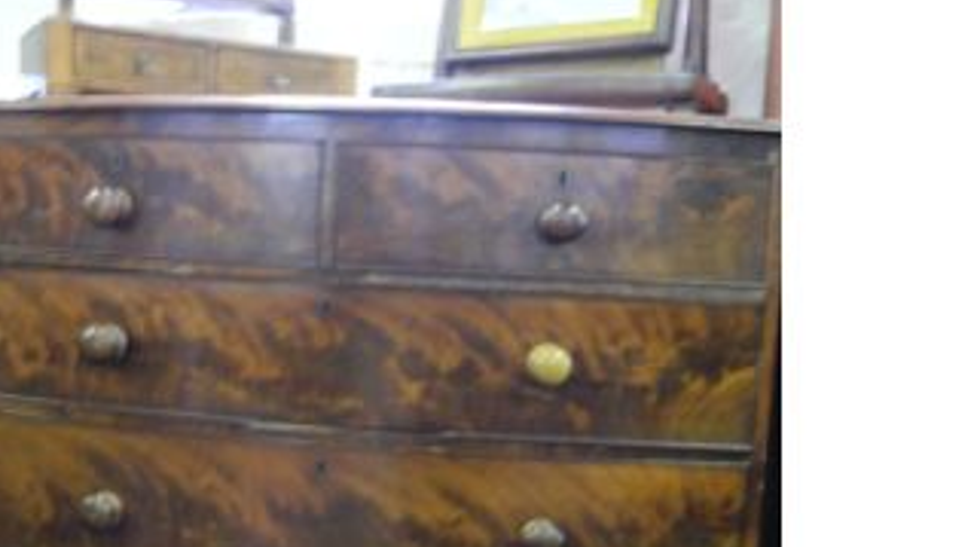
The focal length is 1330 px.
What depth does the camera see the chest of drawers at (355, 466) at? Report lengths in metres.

1.648

